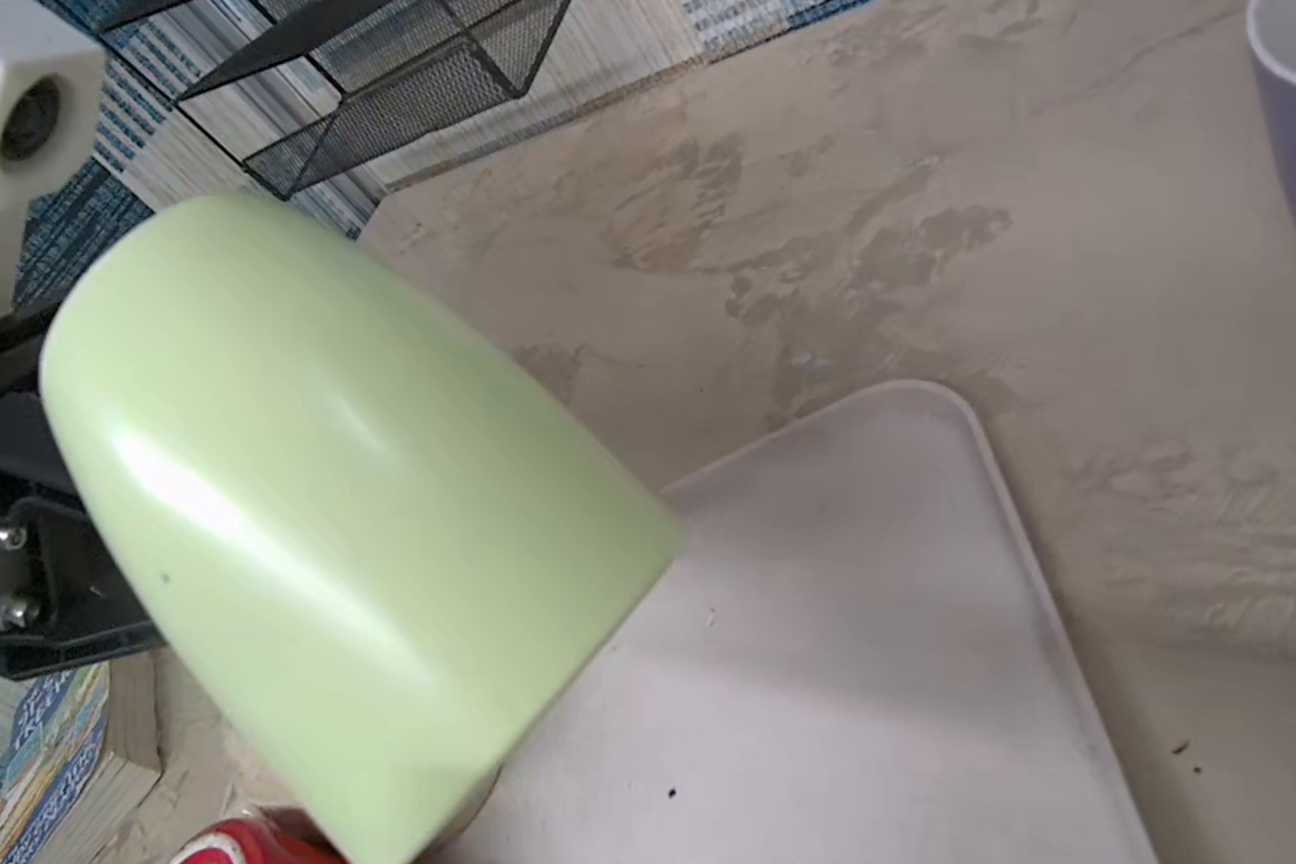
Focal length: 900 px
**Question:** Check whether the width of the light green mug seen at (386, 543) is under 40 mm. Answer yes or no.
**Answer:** No.

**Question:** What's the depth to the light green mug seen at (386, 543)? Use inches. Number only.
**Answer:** 5.2

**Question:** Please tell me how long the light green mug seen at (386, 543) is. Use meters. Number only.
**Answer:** 0.103

